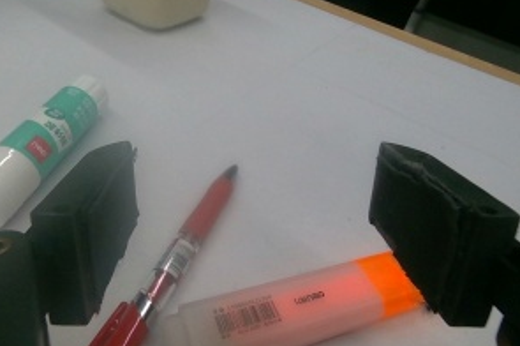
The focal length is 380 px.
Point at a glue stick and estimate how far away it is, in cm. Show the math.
Position in the image: (4, 179)
Endpoints: (13, 131), (52, 170)
Size in pixels = sqrt((52 - 13)**2 + (170 - 131)**2) = 55 px
True size ~ 2.4 cm
Depth = focal length * true size / size in pixels = 380 * 2.4 / 55 = 16.6 cm
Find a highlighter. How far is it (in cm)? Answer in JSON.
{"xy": [238, 329], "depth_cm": 13.1}
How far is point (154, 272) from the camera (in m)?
0.158
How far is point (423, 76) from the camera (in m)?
0.344
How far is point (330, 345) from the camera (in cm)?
14.8
